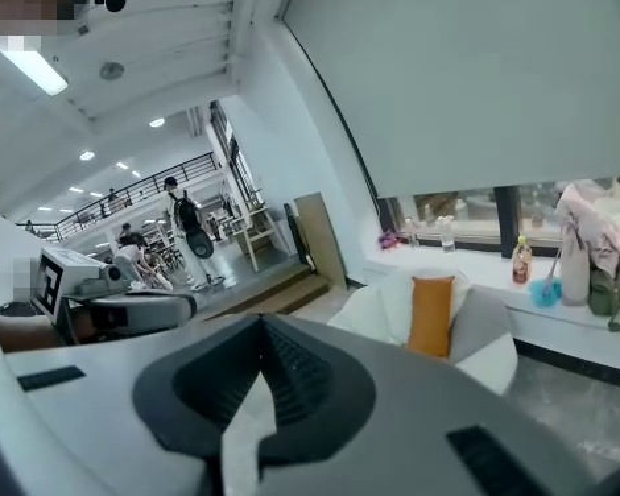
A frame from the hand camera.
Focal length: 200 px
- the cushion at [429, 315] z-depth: 90 centimetres.
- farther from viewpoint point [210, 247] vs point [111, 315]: Point [210, 247].
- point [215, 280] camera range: 270 centimetres.
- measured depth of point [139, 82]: 119 centimetres.
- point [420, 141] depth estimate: 102 centimetres.
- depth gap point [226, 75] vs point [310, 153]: 28 centimetres.
